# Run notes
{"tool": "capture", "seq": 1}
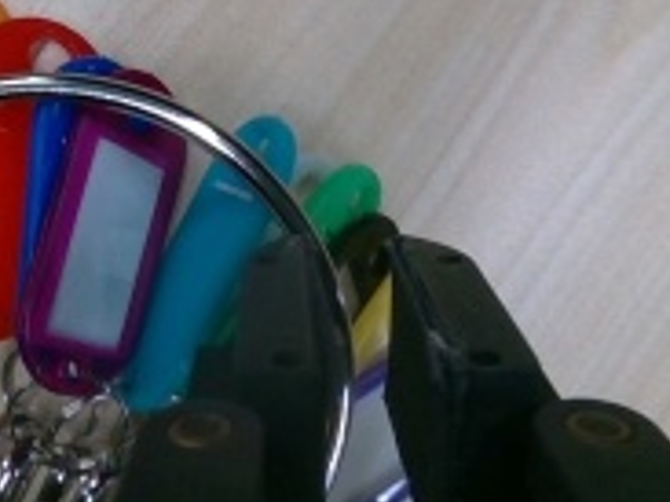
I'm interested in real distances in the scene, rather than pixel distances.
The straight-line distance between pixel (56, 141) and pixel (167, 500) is 6.3 centimeters.
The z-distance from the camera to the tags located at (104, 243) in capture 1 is 11.0 centimeters.
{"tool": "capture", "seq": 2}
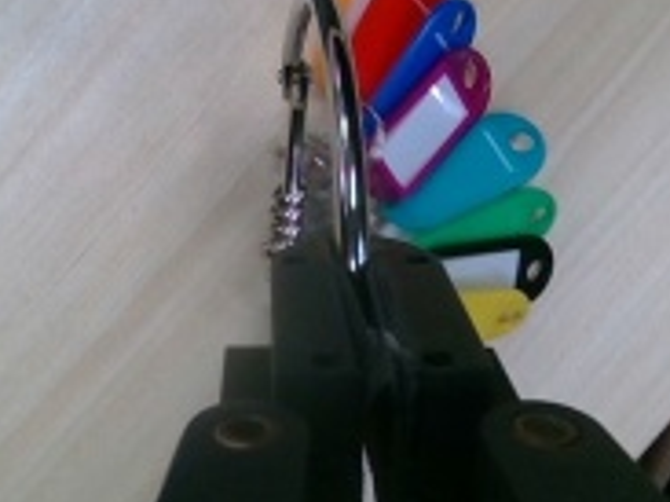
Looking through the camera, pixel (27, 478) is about 20.9 centimeters away.
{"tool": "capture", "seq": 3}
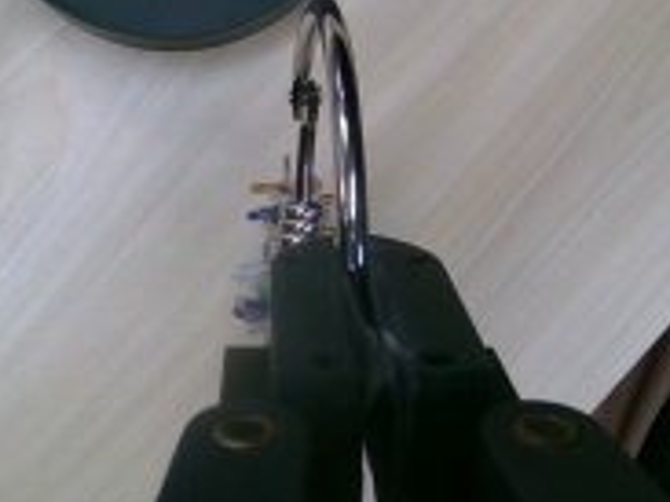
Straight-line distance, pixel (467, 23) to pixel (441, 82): 2.5 centimeters.
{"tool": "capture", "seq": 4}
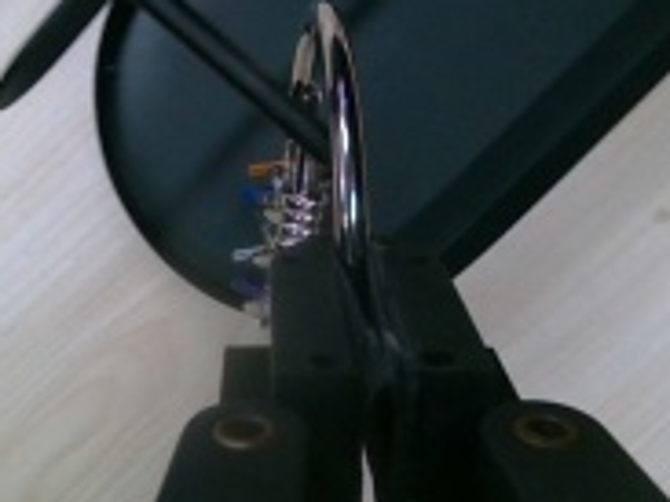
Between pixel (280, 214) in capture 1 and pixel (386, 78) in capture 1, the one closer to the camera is pixel (280, 214) in capture 1.
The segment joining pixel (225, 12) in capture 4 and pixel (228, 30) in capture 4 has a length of 0.6 centimeters.
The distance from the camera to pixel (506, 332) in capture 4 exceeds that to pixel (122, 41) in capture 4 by 4.1 centimeters.
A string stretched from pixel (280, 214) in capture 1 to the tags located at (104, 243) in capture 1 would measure 2.8 centimeters.
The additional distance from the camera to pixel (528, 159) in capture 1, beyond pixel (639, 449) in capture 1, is 7.8 centimeters.
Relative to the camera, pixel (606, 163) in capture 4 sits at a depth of 31.1 centimeters.
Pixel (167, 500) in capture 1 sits 5.9 centimeters from the camera.
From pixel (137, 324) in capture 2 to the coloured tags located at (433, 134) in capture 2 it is 9.1 centimeters.
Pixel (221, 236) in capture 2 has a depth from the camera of 21.0 centimeters.
